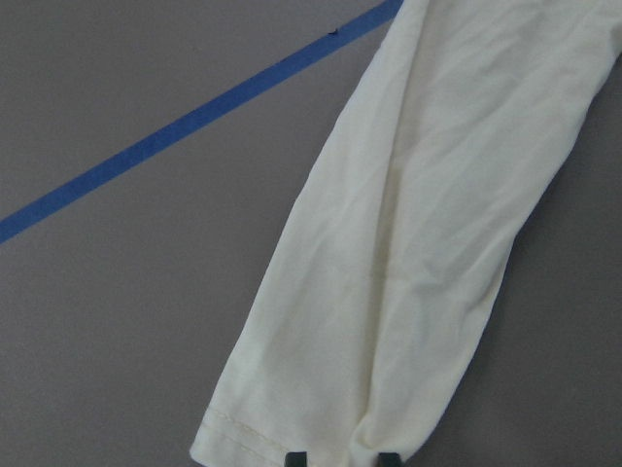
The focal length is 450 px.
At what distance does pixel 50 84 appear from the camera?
21.9 centimetres

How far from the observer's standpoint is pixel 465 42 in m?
0.208

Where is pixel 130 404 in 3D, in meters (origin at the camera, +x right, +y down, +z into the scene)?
(-0.073, 0.068, 0.183)

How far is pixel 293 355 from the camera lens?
18.0 cm

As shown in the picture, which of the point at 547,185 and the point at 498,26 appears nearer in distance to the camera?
the point at 547,185

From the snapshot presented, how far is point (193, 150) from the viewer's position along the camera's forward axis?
0.207 m

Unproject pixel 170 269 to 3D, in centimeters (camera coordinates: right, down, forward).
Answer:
(-6.1, 1.5, 19.5)

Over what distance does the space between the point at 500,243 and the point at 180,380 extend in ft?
0.462

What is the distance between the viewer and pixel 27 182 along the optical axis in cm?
20.7

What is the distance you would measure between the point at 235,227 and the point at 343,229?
0.156ft

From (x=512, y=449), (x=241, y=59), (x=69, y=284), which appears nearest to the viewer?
(x=512, y=449)

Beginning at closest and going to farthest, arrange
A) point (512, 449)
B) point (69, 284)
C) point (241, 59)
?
point (512, 449)
point (69, 284)
point (241, 59)

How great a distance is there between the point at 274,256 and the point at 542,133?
126mm

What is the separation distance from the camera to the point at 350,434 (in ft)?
0.557

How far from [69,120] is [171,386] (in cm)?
13.3

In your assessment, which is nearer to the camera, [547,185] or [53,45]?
[547,185]

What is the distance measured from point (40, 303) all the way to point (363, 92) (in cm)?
16.8

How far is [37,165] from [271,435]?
0.525 ft

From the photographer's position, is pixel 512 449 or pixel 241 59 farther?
pixel 241 59

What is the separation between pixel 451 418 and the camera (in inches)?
6.96

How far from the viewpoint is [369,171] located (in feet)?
0.631

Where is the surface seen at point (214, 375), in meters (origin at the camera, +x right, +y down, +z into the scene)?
(-0.040, 0.057, 0.184)

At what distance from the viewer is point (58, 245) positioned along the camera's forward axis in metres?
0.200
